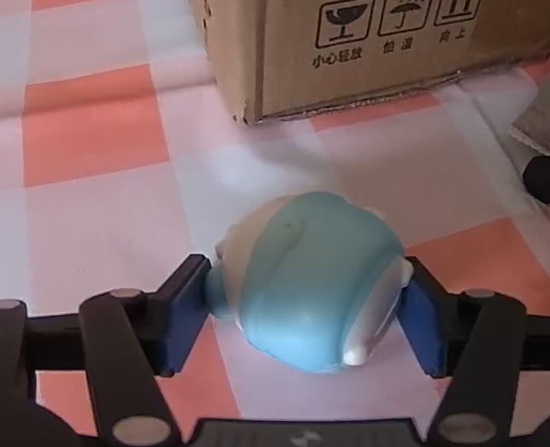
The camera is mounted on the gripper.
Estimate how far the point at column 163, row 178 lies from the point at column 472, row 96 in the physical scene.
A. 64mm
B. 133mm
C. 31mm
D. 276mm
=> B. 133mm
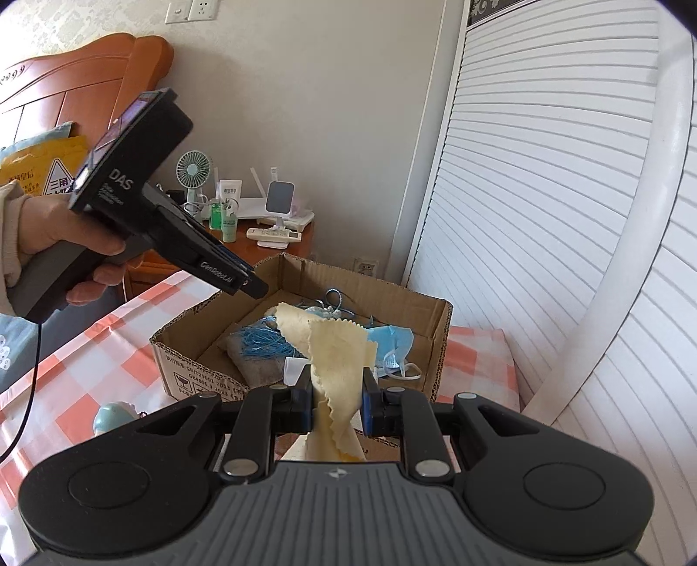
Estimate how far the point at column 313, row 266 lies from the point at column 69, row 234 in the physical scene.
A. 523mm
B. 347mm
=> B. 347mm
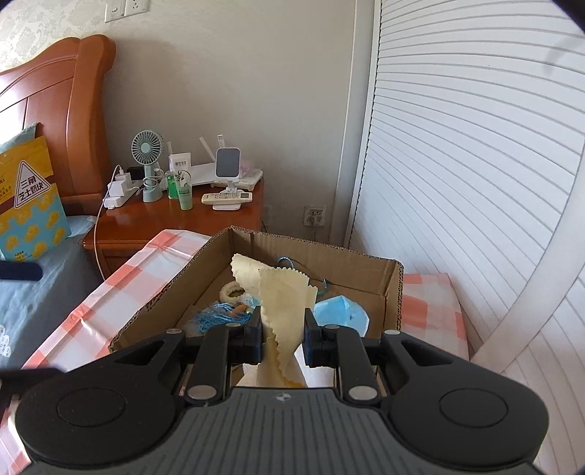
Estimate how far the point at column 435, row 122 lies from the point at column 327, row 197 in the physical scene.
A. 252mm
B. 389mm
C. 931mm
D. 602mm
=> D. 602mm
